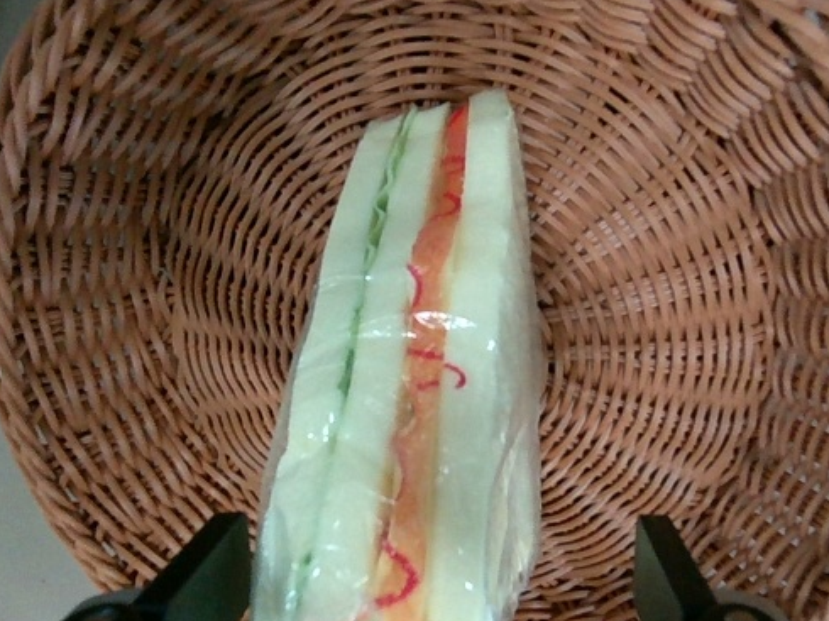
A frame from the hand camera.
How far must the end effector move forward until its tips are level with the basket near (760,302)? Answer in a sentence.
Looking down the gripper's axis, the fingertips are behind the basket by 5.4 cm.
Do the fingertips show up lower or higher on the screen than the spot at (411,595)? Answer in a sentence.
The fingertips are higher in the photo.
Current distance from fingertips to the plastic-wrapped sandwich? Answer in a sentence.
The gap between the jaw tips and the plastic-wrapped sandwich is about 3.5 cm.
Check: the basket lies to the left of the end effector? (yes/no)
no
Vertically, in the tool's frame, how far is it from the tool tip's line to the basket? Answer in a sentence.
In the gripper's frame, the basket sits relative to its pointing line, up or down, at 4.8 cm up.
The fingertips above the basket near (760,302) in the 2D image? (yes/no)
No.
